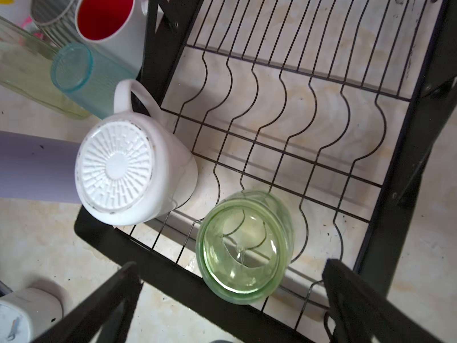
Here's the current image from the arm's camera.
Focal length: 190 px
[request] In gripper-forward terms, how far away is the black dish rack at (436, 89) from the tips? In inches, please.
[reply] 4.4 in
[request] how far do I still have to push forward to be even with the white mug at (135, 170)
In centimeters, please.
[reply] 7.7 cm
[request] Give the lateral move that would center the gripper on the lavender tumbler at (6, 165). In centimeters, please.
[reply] 23.0 cm to the left
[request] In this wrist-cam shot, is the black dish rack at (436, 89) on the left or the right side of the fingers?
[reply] right
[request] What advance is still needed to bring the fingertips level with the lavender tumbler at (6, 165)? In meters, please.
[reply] 0.112 m
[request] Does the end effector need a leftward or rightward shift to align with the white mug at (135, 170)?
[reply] left
